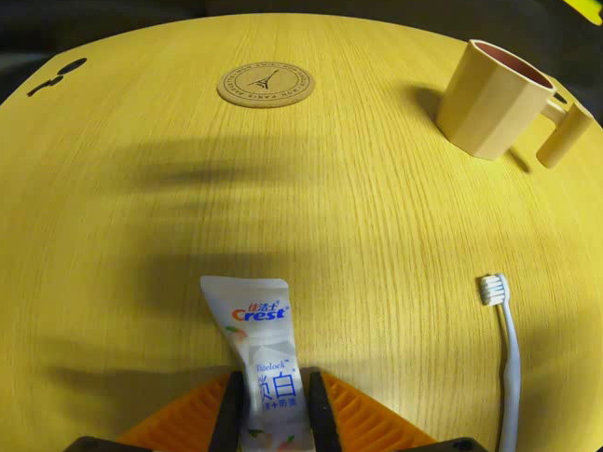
Operator: What's the depth of the surface at (x=45, y=355) in this frame?
Robot: 12.4 centimetres.
Operator: Say the depth of the surface at (x=471, y=59).
Robot: 16.1 centimetres.
Operator: What's the distance to the surface at (x=465, y=174) from the camera position?
Robot: 21.7 centimetres.
Operator: Say whether the surface at (x=47, y=289) is located less than 10 centimetres from the camera that shot this.
Robot: No.
Operator: How far away from the viewer does the surface at (x=114, y=376) sit?
Robot: 12.7 centimetres.
Operator: Find the distance between the surface at (x=471, y=59) and the surface at (x=47, y=289).
Robot: 35.6 centimetres.
Operator: depth from camera for the surface at (x=431, y=315)
Robot: 16.0 centimetres.
Operator: Find the depth of the surface at (x=43, y=332).
Robot: 13.2 centimetres.
